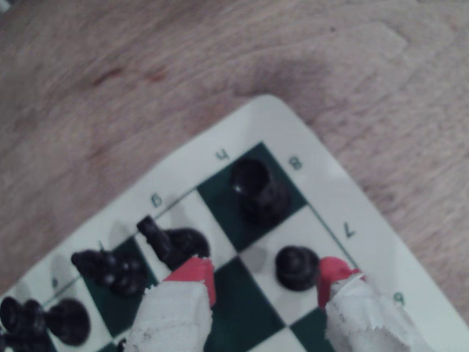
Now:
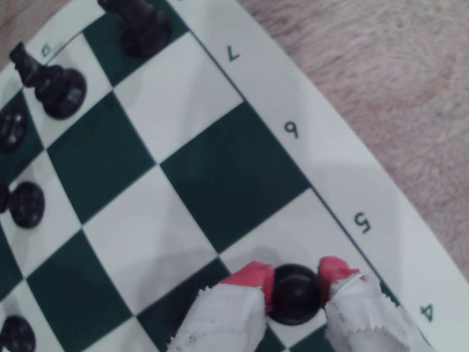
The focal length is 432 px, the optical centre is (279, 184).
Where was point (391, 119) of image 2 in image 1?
out of view
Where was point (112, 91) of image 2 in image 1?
[237, 256]
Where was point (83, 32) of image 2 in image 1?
[197, 188]
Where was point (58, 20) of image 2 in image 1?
[165, 168]
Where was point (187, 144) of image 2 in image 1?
[313, 310]
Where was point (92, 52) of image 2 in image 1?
[210, 212]
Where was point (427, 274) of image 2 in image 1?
out of view
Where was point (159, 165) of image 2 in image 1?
[289, 327]
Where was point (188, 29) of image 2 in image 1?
[306, 202]
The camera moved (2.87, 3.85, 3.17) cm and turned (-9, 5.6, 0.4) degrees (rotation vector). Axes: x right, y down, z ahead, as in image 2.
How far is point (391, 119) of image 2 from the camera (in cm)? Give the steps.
Same point in image 1: out of view, so can't triangulate
Estimated depth ≈ 14.1 cm
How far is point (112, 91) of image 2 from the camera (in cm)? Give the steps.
Same point in image 1: (237, 256)
Lens distortion: too large to triangulate
Estimated depth ≈ 15.0 cm
